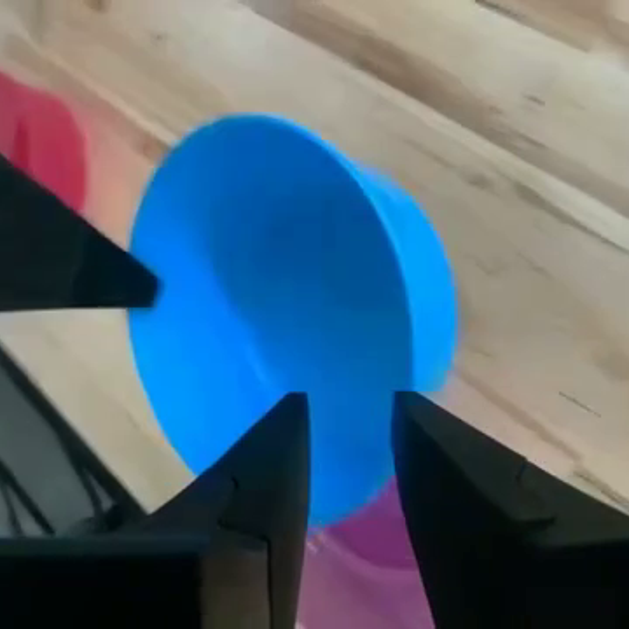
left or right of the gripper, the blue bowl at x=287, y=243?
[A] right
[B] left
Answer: B
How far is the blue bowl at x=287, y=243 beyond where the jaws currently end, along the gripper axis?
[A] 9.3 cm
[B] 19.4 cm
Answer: A
